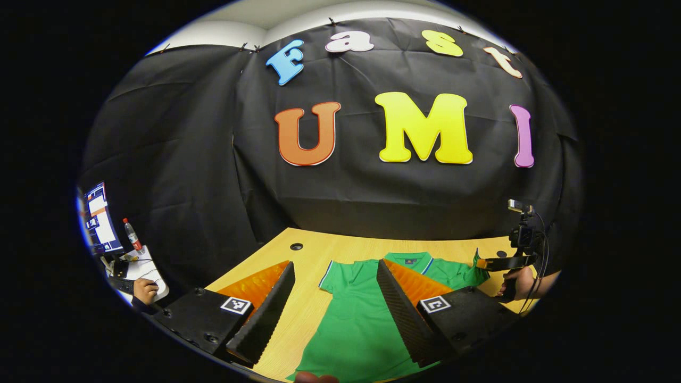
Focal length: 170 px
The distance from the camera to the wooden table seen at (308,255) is 0.547 m.
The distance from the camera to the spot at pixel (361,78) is 0.500 m.
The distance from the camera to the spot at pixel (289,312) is 0.303 m.
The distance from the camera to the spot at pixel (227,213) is 0.709 m.
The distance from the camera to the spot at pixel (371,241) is 0.615 m.
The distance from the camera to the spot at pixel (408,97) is 0.457 m.
